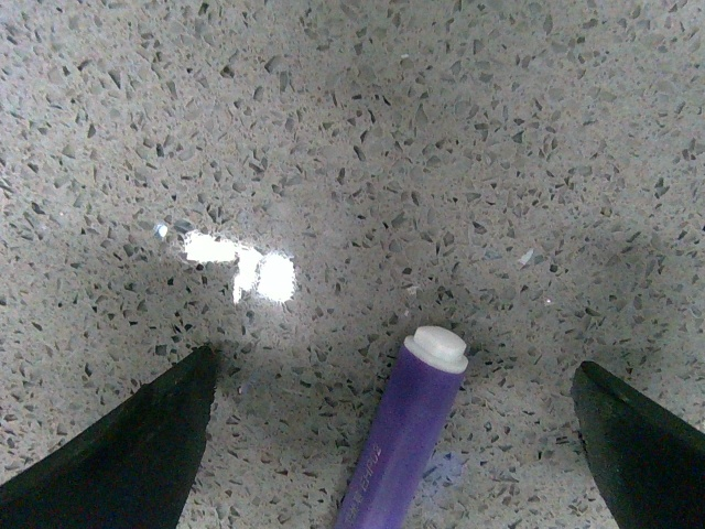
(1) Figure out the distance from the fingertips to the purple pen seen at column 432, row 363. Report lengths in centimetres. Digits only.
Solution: 1.2
